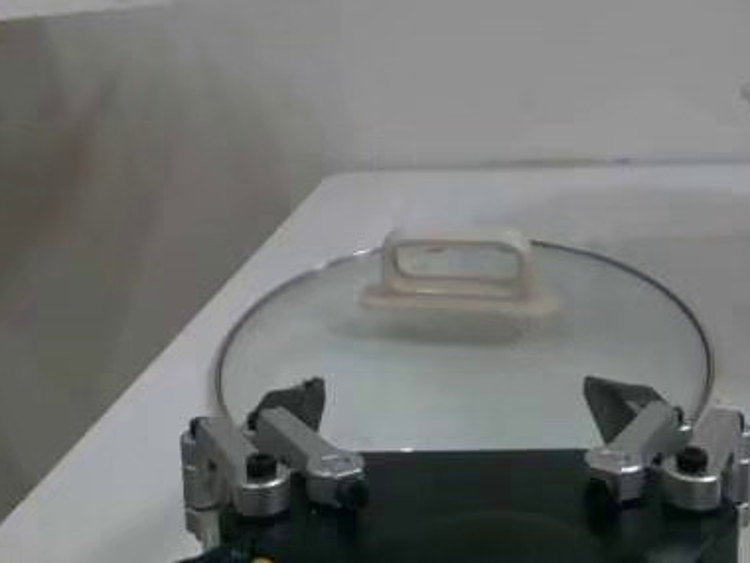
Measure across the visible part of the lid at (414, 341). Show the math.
Physical size ≈ 28.9 cm
Edges: (224, 341), (705, 341)
Size in pixels = 705 − 224 = 481 px
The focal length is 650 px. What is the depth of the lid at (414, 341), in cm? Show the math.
Distance from the camera = focal length × physical size ÷ size in pixels = 650 × 28.9 ÷ 481 = 39.1 cm
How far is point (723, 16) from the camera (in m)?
0.633
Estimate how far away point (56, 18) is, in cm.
72.8
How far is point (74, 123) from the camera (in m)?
0.772
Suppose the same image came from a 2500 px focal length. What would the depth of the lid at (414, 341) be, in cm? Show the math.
Distance from the camera = focal length × physical size ÷ size in pixels = 2500 × 28.9 ÷ 481 = 150.2 cm
